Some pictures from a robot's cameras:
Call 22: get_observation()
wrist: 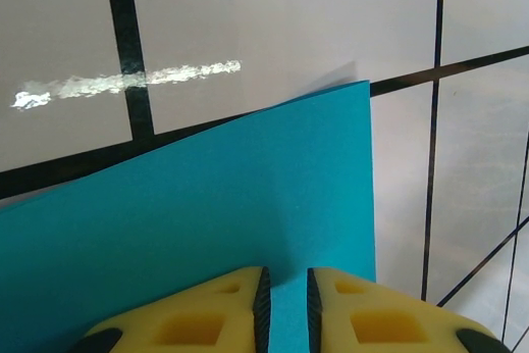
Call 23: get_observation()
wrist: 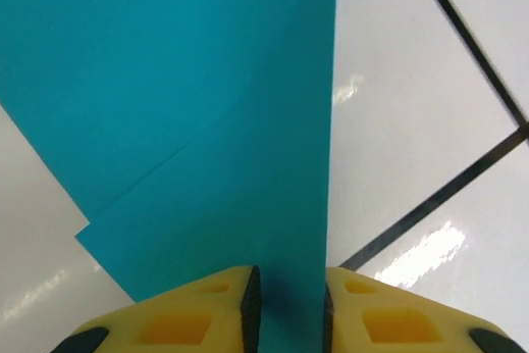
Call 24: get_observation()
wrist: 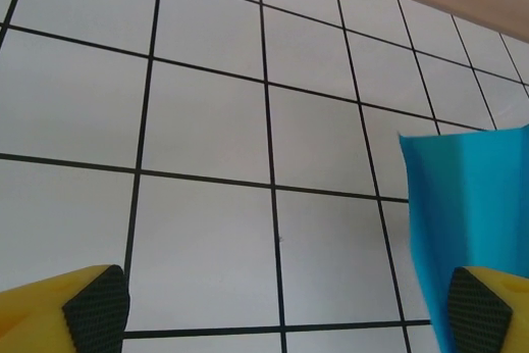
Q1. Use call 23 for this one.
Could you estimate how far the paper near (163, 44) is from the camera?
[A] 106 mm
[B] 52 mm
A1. A

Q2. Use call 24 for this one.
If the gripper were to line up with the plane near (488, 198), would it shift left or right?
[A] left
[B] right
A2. B

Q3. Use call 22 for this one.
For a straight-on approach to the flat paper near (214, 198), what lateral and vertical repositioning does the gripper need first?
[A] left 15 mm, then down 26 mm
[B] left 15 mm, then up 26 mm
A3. B

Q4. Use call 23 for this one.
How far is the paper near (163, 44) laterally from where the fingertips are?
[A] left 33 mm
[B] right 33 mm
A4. A

